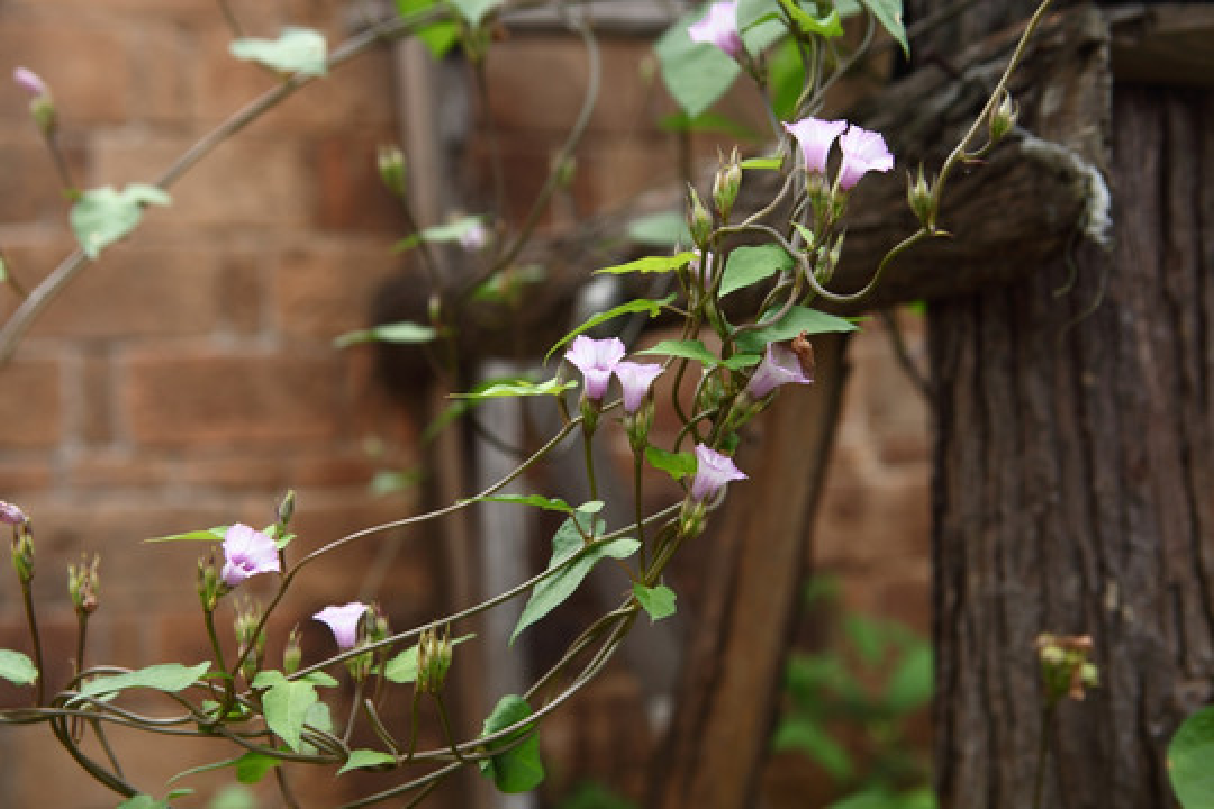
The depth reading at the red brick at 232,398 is 1.64 meters.
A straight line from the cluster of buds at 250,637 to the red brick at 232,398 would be 0.91 meters long.
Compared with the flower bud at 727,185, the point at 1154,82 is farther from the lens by 0.24 meters.
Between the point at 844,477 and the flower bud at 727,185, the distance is 1.10 meters.
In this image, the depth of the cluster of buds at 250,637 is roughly 0.75 meters.
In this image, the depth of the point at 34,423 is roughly 1.59 meters.
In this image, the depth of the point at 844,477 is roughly 1.80 meters.
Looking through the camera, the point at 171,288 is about 1.63 meters away.
